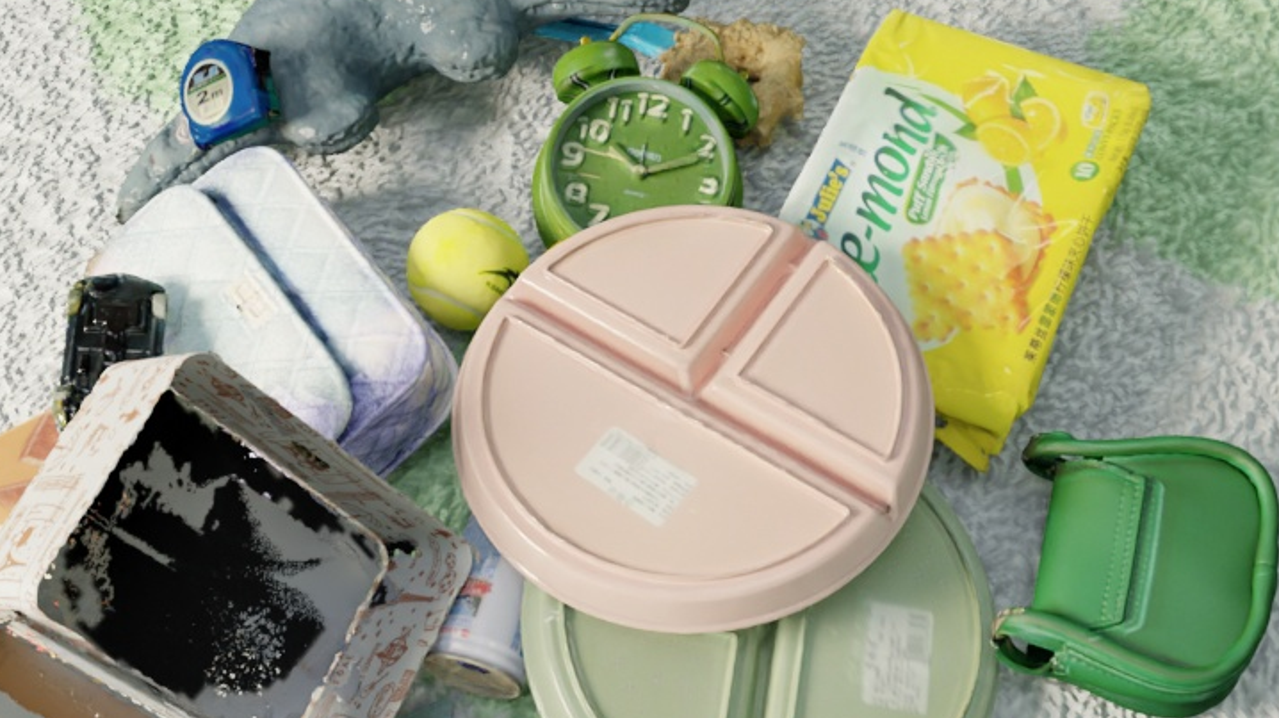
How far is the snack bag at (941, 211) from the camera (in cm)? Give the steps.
Edges: (1131, 79), (973, 468)
Real span ≈ 22.2 cm
Span in pixels = sqrt((1131 - 973)^2 + (468 - 79)^2) = 420 px
Focal length ≈ 1630 px
Distance = focal length * real span / span in pixels = 1630 * 22.2 / 420 = 86.2 cm
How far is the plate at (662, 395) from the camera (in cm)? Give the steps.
Edges: (453, 420), (932, 420)
Real span ≈ 22.5 cm
Span in pixels = 932 - 453 = 479 px
Distance = focal length * real span / span in pixels = 1630 * 22.5 / 479 = 76.6 cm
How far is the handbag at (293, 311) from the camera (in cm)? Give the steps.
Edges: (156, 195), (416, 453)
Real span ≈ 19.0 cm
Span in pixels = sqrt((416 - 156)^2 + (453 - 195)^2) = 366 px
Distance = focal length * real span / span in pixels = 1630 * 19.0 / 366 = 84.6 cm
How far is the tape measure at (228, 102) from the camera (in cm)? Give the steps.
Edges: (214, 39), (214, 146)
Real span ≈ 5.8 cm
Span in pixels = 146 - 39 = 107 px
Distance = focal length * real span / span in pixels = 1630 * 5.8 / 107 = 88.4 cm
